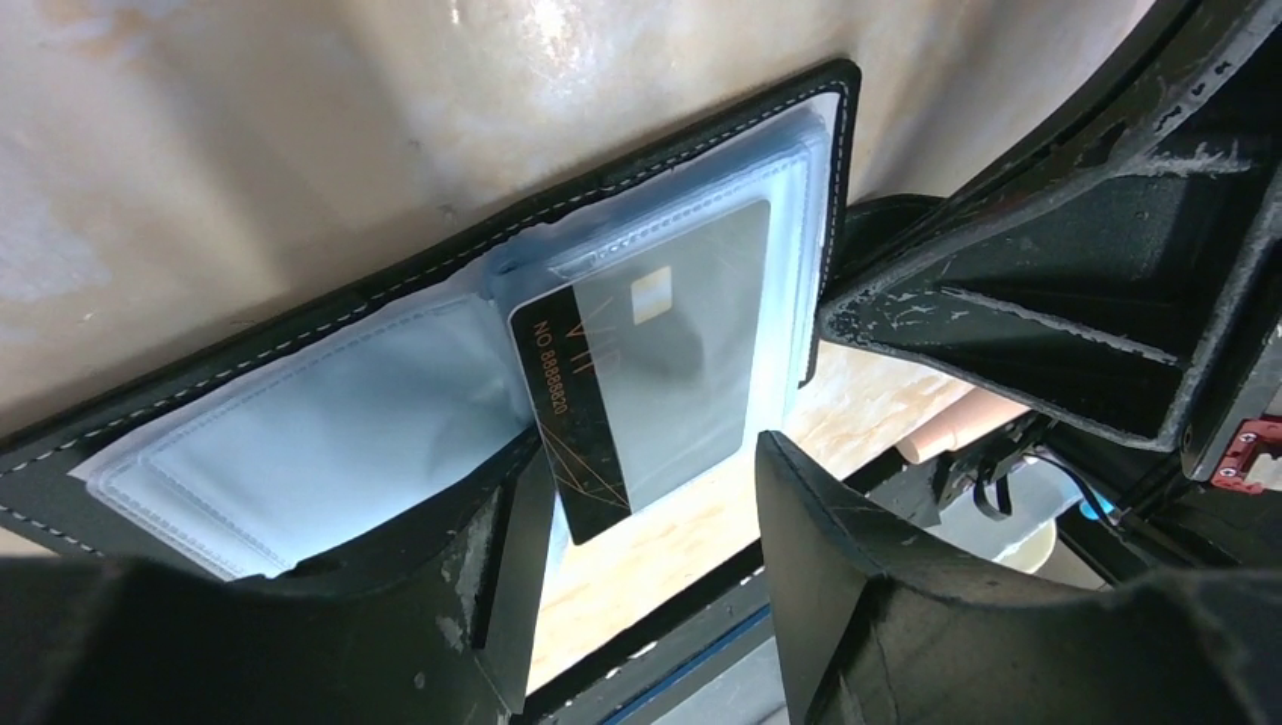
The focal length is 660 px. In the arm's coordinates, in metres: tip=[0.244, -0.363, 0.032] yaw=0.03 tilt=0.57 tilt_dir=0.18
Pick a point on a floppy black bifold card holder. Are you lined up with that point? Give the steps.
Floppy black bifold card holder: at (50, 512)
Spot straight below the gripper: (644, 437)
Error right in the image ≈ -0.096 m
Error up in the image ≈ 0.037 m (measured in the arm's xy plane; from this camera angle, the point appears below the landing spot)
Image right, in the arm's axes = (cos(yaw), sin(yaw)) = (cos(0.03), sin(0.03)) = (1.000, 0.030)
Image up, in the arm's axes = (-sin(yaw), cos(yaw)) = (-0.030, 1.000)
Move = error right * image right + error up * image up = -0.096 * (1.000, 0.030) + 0.037 * (-0.030, 1.000) = (-0.097, 0.034) m
New position = tip + move = (0.244, -0.363) + (-0.097, 0.034) = (0.147, -0.329) m
Distance to move = sqrt((-0.097)^2 + 0.034^2) = 0.103 m
Lined up (within 0.02 m)? 0.103 >= 0.02, so no
